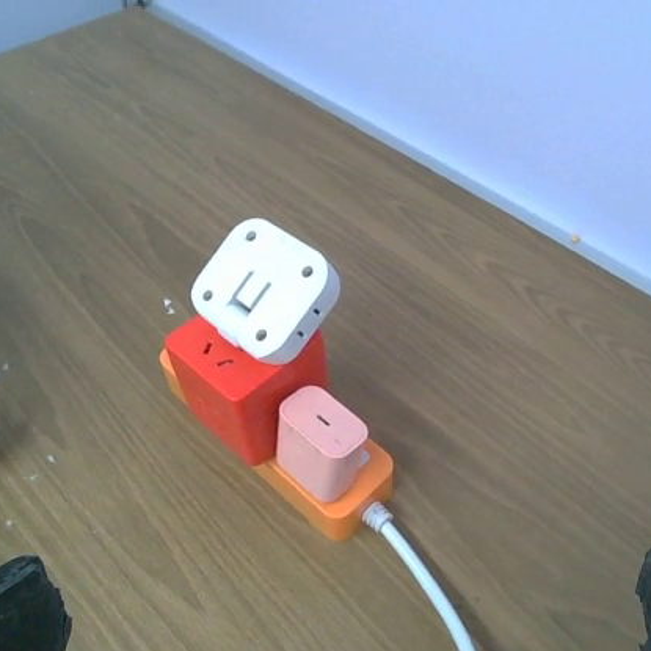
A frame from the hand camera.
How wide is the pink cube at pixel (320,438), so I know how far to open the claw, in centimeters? About 5.0 centimeters.
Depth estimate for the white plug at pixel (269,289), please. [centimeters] 28.6 centimeters, roughly.
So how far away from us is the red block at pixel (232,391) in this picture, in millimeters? The red block at pixel (232,391) sits about 284 millimeters away.
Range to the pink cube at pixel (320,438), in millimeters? Maybe 287 millimeters.
